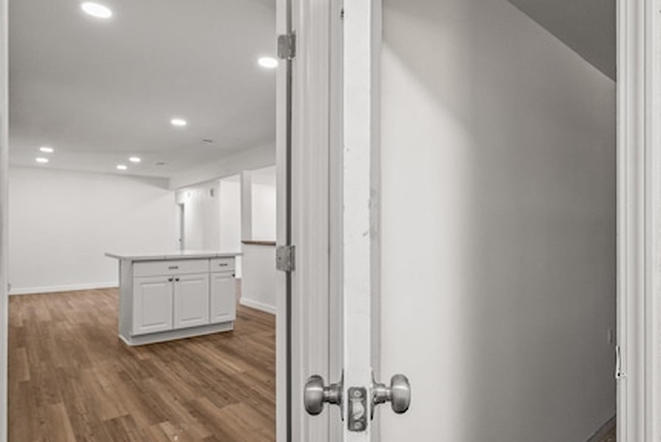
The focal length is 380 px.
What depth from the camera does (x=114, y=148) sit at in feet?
20.4

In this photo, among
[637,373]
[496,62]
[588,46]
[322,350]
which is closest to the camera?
[637,373]

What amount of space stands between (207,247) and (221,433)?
7.27 m

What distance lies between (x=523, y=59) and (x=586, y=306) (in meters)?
1.47

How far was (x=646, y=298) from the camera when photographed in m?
0.57

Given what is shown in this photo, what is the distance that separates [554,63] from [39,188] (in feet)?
29.6

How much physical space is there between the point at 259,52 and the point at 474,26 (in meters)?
1.73

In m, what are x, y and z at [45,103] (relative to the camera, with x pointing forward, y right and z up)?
(4.19, -2.81, 1.17)

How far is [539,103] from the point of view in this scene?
71.7 inches

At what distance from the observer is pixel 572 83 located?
2.10m

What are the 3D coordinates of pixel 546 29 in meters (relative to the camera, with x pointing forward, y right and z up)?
(1.88, 1.14, 0.99)

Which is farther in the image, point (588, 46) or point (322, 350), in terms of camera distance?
point (588, 46)

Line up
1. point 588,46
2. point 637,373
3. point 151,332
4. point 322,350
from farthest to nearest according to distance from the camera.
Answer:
1. point 151,332
2. point 588,46
3. point 322,350
4. point 637,373

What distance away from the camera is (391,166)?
50.9 inches

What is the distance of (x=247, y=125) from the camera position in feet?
15.6

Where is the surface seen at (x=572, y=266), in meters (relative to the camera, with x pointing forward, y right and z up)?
(2.01, 1.38, -0.26)

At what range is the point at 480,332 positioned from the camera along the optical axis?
1.50 meters

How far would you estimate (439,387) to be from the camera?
1382 millimetres

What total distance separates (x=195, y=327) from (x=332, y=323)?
3720 mm

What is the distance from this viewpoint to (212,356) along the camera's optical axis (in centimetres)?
372

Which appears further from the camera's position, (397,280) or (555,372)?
(555,372)

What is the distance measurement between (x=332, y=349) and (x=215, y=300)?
364cm
